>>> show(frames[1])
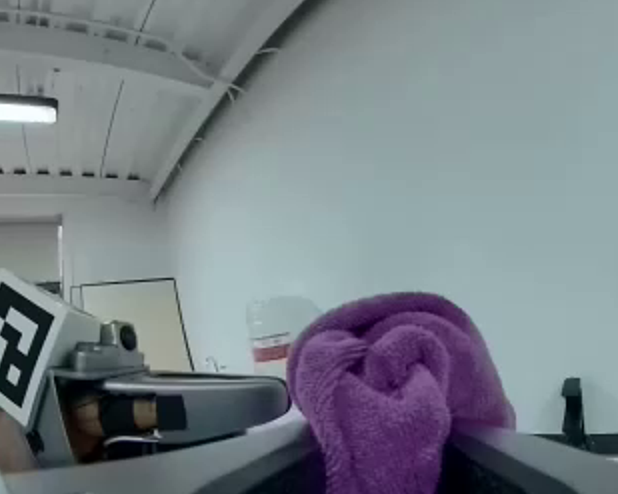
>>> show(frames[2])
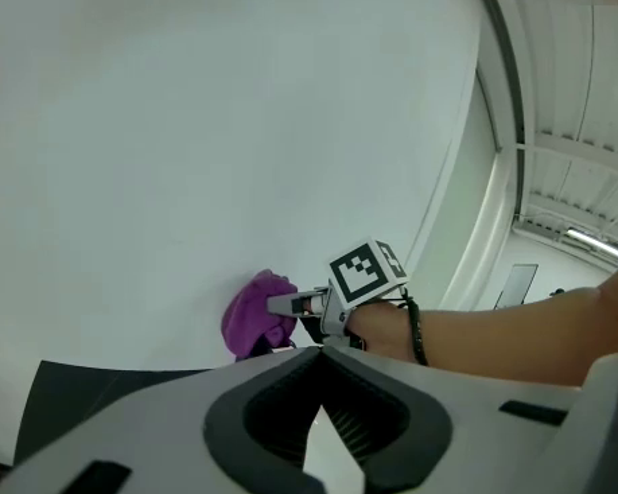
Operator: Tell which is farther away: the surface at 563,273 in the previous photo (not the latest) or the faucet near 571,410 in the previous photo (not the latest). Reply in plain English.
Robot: The surface at 563,273 in the previous photo (not the latest) is further away.
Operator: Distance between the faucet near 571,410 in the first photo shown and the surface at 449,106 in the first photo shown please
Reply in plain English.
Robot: About 97.4 cm apart.
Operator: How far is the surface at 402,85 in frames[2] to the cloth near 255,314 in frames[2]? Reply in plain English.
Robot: ~61.9 cm
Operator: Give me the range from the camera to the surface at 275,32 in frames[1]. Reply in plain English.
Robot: Maybe 180.2 cm.
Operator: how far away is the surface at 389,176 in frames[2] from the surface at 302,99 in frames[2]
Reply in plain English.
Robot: Roughly 29.5 cm in a straight line.
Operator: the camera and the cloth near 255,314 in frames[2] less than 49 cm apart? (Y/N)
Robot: Y
